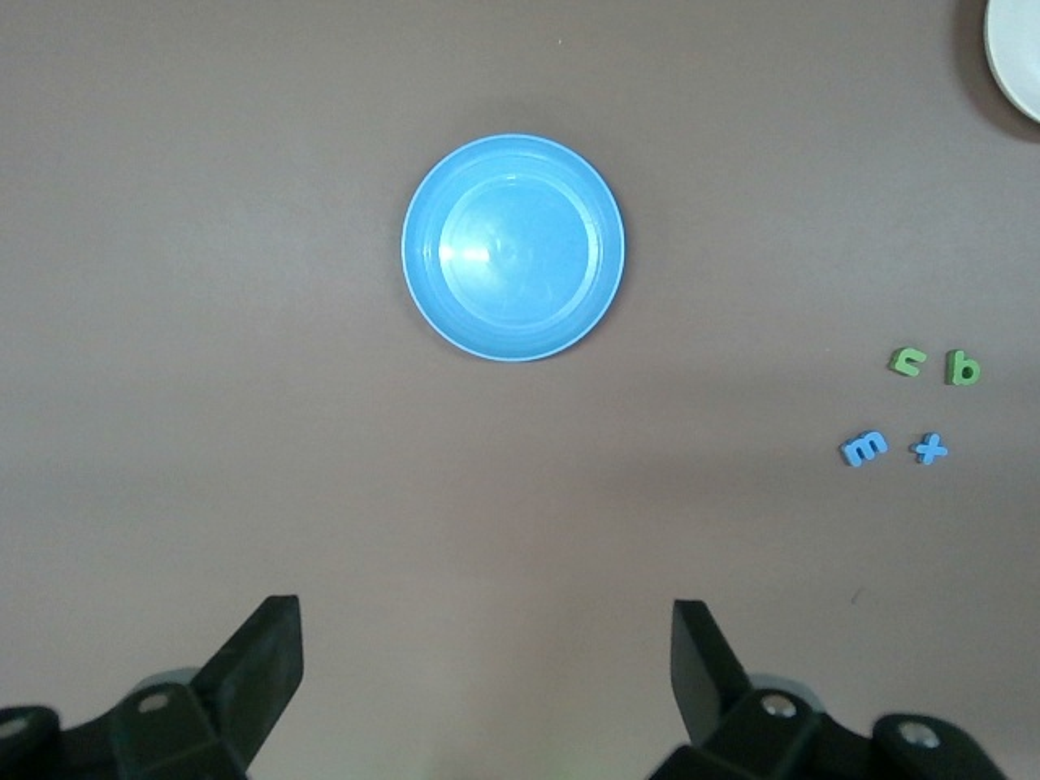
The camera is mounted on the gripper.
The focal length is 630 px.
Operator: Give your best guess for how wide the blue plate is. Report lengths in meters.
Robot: 0.20
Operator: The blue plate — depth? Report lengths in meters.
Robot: 0.58
